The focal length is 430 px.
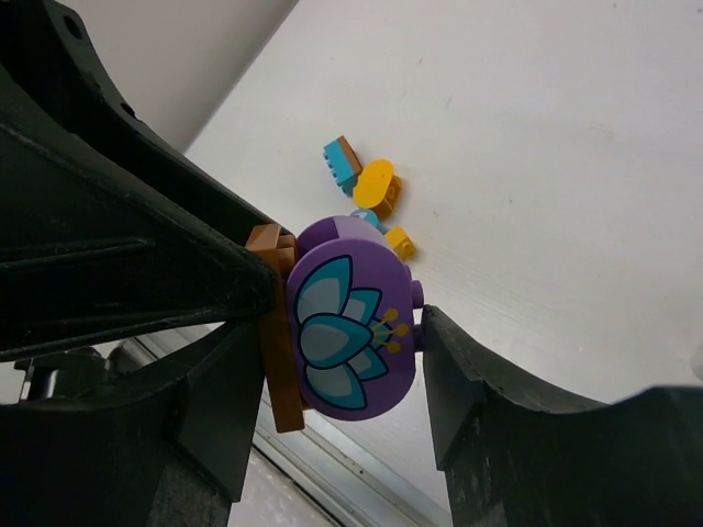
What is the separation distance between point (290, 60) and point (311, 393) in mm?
647

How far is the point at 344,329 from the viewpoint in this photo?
130 millimetres

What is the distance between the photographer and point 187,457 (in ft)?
0.261

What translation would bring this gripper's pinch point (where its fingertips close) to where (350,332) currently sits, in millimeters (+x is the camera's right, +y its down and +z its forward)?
(3, 3, -19)

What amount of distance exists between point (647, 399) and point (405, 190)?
46.1 cm

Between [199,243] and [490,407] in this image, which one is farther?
[199,243]

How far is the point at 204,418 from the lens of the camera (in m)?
0.088

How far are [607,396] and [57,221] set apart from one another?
0.373 meters

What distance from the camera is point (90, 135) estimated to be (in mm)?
144

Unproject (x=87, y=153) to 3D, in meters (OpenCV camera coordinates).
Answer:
(-0.070, -0.027, 0.109)

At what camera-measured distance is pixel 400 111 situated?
53.9 centimetres

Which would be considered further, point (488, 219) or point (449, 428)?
point (488, 219)

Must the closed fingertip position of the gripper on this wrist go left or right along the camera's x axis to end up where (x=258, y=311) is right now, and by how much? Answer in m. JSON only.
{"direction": "left", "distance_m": 0.024}

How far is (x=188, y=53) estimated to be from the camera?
2.270ft

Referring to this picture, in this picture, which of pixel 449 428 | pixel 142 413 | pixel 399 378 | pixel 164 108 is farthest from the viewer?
pixel 164 108

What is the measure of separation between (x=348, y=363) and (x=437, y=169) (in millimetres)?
385

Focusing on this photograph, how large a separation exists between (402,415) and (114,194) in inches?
13.36

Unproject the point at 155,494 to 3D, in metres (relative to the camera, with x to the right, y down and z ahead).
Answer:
(-0.034, 0.038, 0.070)

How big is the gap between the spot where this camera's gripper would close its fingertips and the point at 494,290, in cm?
28.7

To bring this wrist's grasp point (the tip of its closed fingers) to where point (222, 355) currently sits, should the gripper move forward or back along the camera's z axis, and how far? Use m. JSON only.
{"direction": "back", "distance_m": 0.050}

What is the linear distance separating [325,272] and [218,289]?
0.030 meters

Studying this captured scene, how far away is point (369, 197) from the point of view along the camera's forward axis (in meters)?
0.464

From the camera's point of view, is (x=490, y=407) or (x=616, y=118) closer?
(x=490, y=407)

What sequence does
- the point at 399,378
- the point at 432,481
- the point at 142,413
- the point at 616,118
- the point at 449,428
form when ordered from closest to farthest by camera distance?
1. the point at 142,413
2. the point at 449,428
3. the point at 399,378
4. the point at 432,481
5. the point at 616,118

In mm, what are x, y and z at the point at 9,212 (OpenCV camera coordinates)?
(-83, -11, 101)

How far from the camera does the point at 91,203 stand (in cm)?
10.5

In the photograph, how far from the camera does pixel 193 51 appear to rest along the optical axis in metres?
0.697
